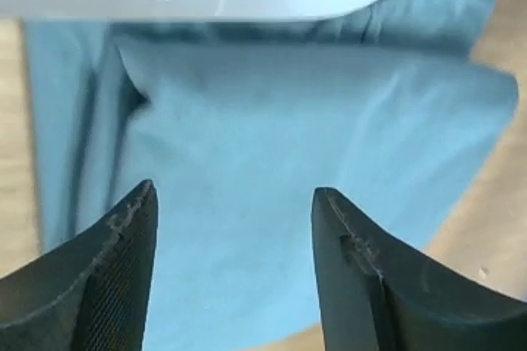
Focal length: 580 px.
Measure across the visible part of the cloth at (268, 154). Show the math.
Physical size ≈ 25.8 cm
Endpoints: (41, 210), (515, 94)
Size in pixels = √((515 − 41)² + (210 − 94)²) = 488 px
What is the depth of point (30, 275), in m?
0.09
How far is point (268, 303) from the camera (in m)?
0.33
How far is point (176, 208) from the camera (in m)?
0.25
